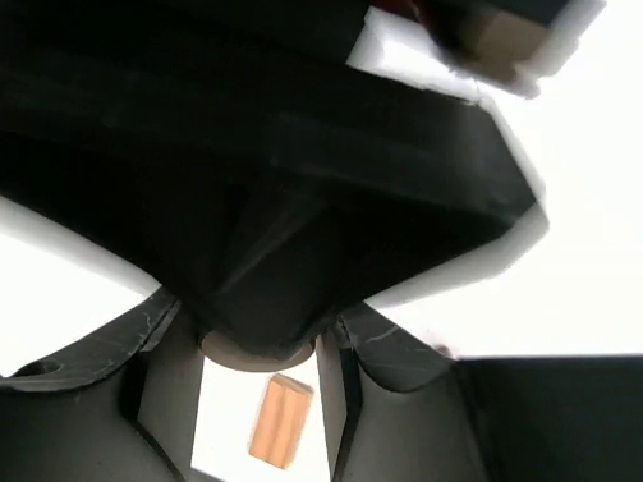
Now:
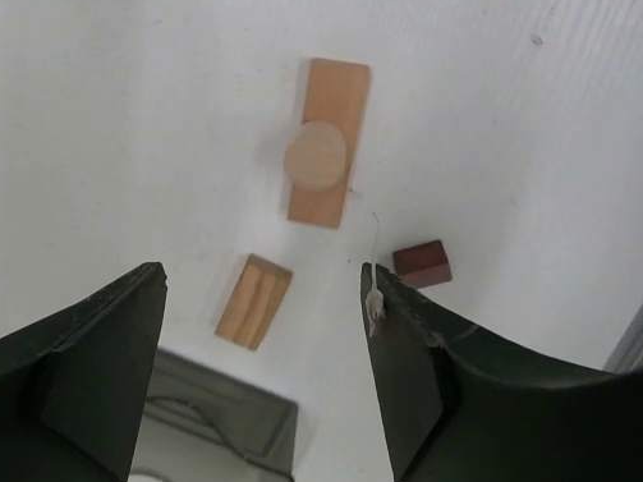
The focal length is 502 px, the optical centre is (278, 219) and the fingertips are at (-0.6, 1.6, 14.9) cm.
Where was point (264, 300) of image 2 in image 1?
[289, 415]
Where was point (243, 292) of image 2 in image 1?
[269, 407]
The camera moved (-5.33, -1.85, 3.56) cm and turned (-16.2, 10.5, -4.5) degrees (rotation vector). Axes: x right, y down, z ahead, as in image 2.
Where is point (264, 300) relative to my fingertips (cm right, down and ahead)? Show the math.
Same point in image 1: (289, 415)
Lens distortion: small
With the camera's turn undone = (289, 415) rotated by (16.2, -10.5, 4.5) degrees = (189, 262)
Shift in x = 189 − 264 = -75 px
Pixels from centre = 189 − 278 = -89 px
Depth = (focal length × move right − pixels from centre × move ahead) / shift = (502 × (-5.33) − (-89) × 3.56) / (-75) = (-2675.66 − (-316.84)) / (-75) = -2358.82 / (-75) = 31.5 cm
Right of the camera = (x − centre x) × depth / focal length = (264 − 278) × 31.5 / 502 = -0.9 cm
Down from the camera = (y − centre y) × depth / focal length = (300 − 219) × 31.5 / 502 = 5.1 cm
Offset = (right, down, depth) − fingertips = (-0.9, 5.1, 31.5) − (-0.6, 1.6, 14.9) = (-0.3, 3.5, 16.6) cm
Between the fingers? no
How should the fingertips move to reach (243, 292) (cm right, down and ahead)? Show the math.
Same point in image 1: (269, 407)
Lens distortion: small
With the camera's turn undone = (269, 407) rotated by (16.2, -10.5, 4.5) degrees = (170, 254)
Shift in x = 170 − 243 = -73 px
Pixels from centre = 170 − 278 = -108 px
Depth = (focal length × move right − pixels from centre × move ahead) / shift = (502 × (-5.33) − (-108) × 3.56) / (-73) = (-2675.66 − (-384.48)) / (-73) = -2291.18 / (-73) = 31.4 cm
Right of the camera = (x − centre x) × depth / focal length = (243 − 278) × 31.4 / 502 = -2.2 cm
Down from the camera = (y − centre y) × depth / focal length = (292 − 219) × 31.4 / 502 = 4.6 cm
Offset = (right, down, depth) − fingertips = (-2.2, 4.6, 31.4) − (-0.6, 1.6, 14.9) = (-1.6, 3.0, 16.5) cm
Between the fingers? no
